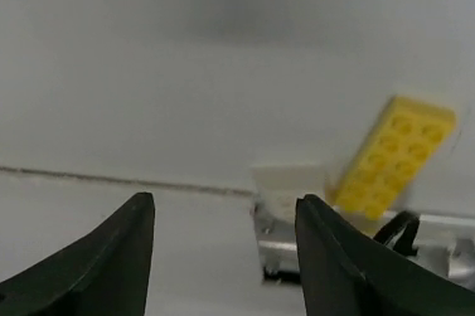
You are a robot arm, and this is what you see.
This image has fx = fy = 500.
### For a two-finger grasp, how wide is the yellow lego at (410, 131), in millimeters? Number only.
33

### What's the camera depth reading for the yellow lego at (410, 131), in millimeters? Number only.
250

